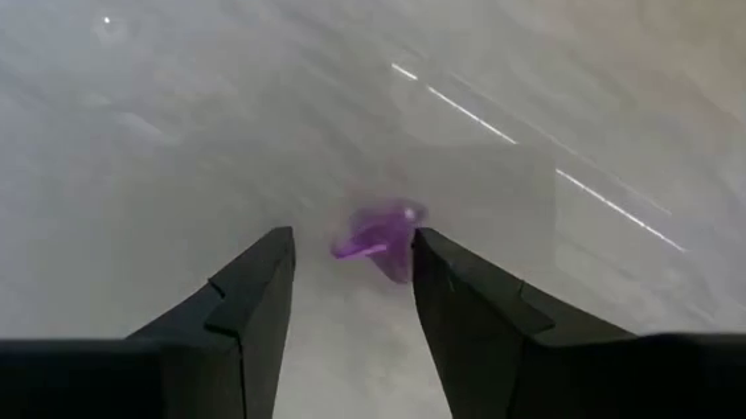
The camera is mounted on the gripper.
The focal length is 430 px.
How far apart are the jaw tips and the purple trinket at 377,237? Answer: approx 0.005 m
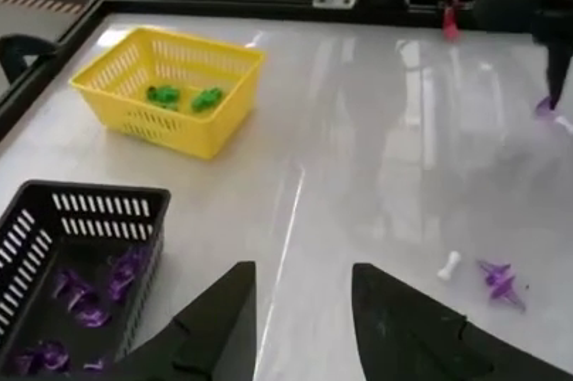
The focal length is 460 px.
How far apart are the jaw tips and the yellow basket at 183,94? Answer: approx 0.401 m
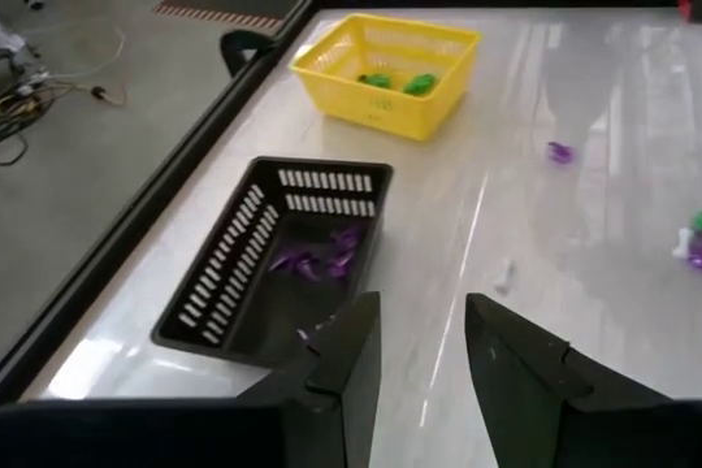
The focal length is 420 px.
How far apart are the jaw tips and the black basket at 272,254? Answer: approx 0.239 m
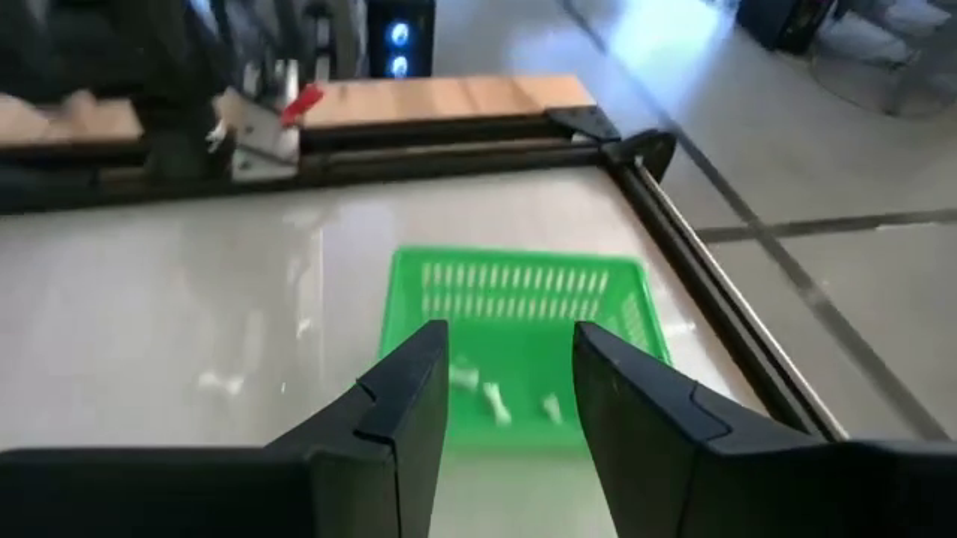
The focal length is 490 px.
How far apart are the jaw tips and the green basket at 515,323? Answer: approx 0.216 m
